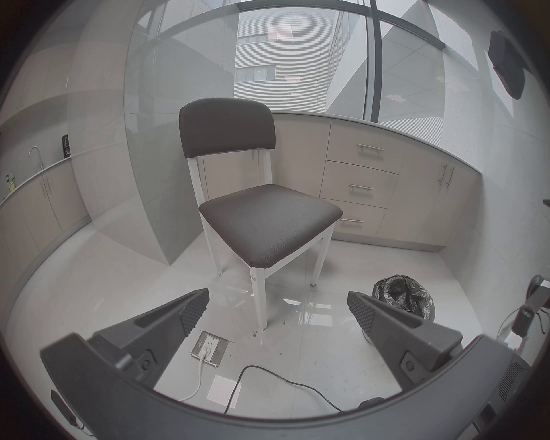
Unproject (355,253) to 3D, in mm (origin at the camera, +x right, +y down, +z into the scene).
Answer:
(553, 234, 930)

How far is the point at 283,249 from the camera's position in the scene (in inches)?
12.18

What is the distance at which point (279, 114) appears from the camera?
66.4cm

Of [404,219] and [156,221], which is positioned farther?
[404,219]

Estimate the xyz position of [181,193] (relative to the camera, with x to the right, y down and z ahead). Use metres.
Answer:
(-0.558, -0.154, 0.780)

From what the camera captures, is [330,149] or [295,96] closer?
[330,149]

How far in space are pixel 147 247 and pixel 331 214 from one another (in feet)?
3.270

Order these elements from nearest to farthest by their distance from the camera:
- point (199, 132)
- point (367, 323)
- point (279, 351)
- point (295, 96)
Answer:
point (367, 323)
point (199, 132)
point (279, 351)
point (295, 96)

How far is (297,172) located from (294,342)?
827 mm

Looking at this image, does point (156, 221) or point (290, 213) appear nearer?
point (290, 213)

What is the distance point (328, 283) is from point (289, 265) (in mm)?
243

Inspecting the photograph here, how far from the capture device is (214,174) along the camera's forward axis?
90.2cm

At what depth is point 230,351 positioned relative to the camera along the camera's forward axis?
0.426 meters

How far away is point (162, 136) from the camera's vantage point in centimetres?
55.0

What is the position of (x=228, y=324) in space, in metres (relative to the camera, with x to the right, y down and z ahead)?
(-0.195, 0.437, 0.522)

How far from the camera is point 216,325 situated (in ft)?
1.668

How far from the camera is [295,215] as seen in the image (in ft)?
1.364

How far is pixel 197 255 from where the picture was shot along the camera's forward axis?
2.772ft

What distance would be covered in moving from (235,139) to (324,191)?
568mm

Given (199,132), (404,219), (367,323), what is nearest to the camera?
(367,323)

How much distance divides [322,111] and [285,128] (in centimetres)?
74.4

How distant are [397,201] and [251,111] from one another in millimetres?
945

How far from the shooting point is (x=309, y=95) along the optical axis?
1055 mm
